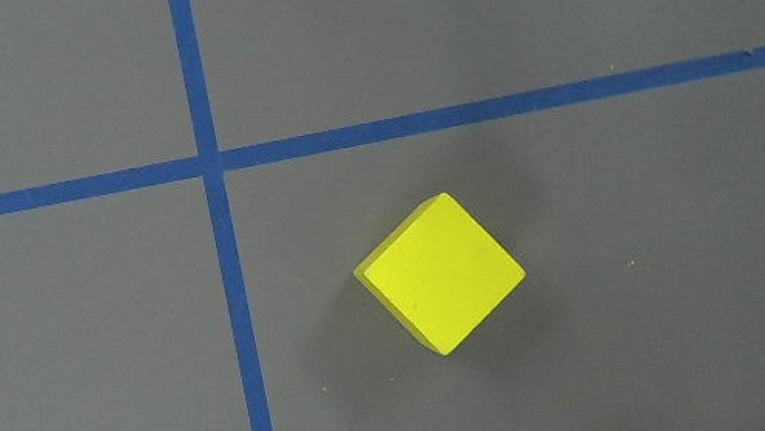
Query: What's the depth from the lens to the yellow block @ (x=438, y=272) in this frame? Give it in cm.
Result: Its depth is about 29.8 cm.
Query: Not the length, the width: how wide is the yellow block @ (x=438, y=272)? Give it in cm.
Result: Looks like 5.2 cm.
